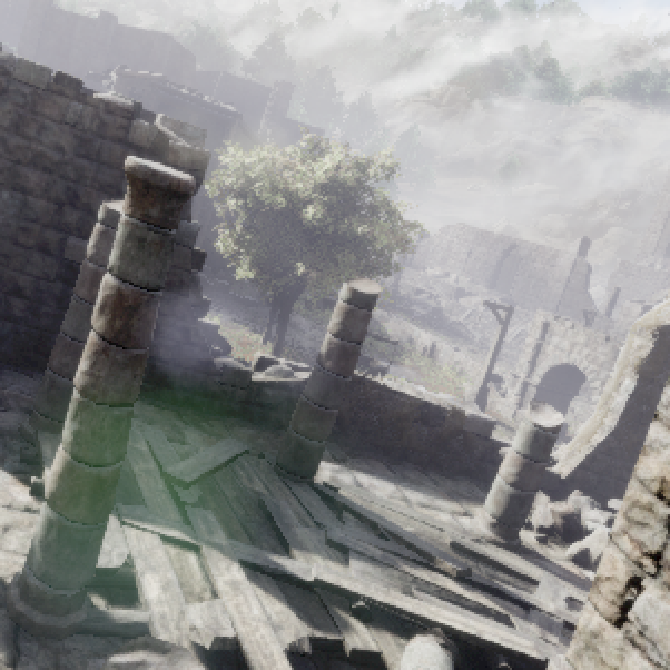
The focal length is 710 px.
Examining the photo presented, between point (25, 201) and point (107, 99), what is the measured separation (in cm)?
212

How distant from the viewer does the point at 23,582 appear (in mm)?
6084

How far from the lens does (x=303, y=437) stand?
1064 cm

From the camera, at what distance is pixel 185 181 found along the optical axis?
550 cm

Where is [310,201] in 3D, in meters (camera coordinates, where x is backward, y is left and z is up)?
(-24.82, 0.99, 4.80)

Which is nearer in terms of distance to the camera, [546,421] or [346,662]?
[346,662]

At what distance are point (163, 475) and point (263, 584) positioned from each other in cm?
199

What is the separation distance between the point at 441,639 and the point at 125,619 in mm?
3300

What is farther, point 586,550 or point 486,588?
point 586,550

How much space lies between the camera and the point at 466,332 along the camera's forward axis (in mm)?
50596

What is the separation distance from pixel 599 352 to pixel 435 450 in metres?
18.2

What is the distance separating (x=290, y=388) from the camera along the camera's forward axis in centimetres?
1331

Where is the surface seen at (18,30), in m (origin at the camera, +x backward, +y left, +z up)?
(-63.50, 31.44, 30.23)

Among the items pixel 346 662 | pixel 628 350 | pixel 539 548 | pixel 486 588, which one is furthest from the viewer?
pixel 628 350

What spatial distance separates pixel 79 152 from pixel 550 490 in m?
11.3

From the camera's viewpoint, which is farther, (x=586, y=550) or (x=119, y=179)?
(x=586, y=550)

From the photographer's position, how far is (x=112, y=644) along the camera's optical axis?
6320mm

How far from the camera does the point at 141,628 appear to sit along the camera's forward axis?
6520 millimetres

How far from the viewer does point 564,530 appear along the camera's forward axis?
44.0 ft

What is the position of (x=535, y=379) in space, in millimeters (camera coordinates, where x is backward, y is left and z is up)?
(-33102, -8337, -1628)

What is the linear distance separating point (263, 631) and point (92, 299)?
435 centimetres

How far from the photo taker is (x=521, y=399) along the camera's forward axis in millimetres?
33546

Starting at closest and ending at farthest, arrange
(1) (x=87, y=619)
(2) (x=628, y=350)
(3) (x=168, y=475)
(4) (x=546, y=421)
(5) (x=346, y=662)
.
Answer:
1. (1) (x=87, y=619)
2. (5) (x=346, y=662)
3. (3) (x=168, y=475)
4. (4) (x=546, y=421)
5. (2) (x=628, y=350)
